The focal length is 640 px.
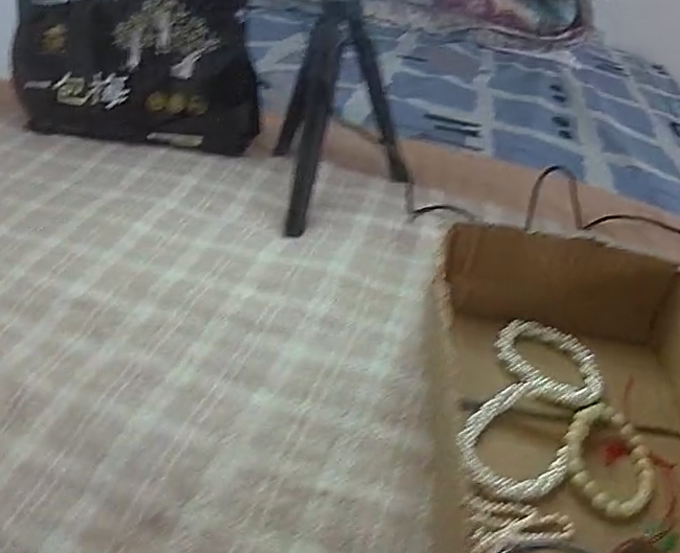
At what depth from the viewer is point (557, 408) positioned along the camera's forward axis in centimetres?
32.5

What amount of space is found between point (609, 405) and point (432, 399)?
11.1 centimetres

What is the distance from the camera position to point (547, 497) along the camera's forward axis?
0.283 metres

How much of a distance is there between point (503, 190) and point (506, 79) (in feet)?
1.548

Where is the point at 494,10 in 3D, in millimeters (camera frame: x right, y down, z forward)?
(288, -490, 1088)

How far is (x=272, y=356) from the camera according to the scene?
13.64 inches

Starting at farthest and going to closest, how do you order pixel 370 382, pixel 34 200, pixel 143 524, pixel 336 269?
pixel 34 200 > pixel 336 269 > pixel 370 382 > pixel 143 524

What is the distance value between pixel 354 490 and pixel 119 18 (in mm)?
450

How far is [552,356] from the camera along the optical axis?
36.5 cm

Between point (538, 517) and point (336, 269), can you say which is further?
point (336, 269)

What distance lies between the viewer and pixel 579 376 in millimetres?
355

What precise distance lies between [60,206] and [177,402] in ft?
0.760

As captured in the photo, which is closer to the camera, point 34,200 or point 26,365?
point 26,365

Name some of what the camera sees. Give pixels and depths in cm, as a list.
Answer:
- open box (659, 274): 37.2 cm

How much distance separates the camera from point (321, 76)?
1.470ft

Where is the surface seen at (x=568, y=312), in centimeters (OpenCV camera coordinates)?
(14.4, 1.9, 38.6)

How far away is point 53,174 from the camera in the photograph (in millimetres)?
500

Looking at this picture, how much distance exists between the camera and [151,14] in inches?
19.99
